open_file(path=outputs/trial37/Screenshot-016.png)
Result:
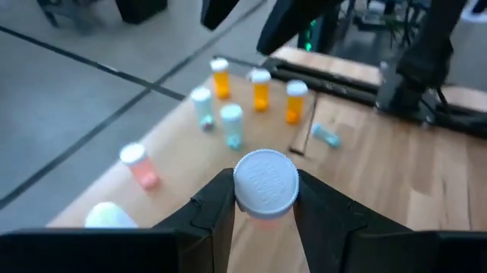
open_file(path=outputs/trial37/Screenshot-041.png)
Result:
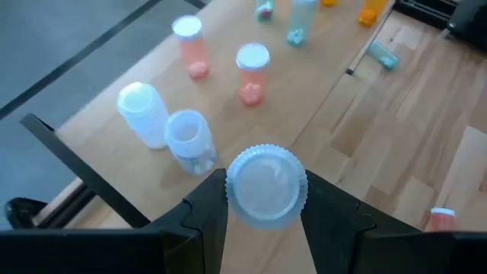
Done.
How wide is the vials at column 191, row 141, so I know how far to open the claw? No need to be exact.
The true width of the vials at column 191, row 141 is 31 millimeters.
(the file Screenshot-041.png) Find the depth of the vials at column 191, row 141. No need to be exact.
Looking through the camera, the vials at column 191, row 141 is about 172 millimeters away.
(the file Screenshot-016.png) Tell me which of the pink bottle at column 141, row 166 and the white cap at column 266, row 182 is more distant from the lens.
For the pink bottle at column 141, row 166 versus the white cap at column 266, row 182, the deeper object is the pink bottle.
